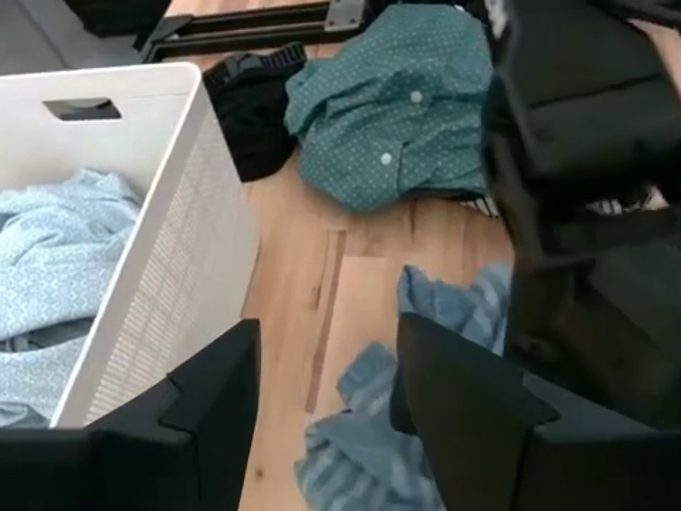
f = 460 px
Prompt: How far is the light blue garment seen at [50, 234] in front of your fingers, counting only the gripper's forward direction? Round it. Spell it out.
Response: Twenty-eight centimetres

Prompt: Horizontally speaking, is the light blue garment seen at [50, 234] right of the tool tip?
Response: No

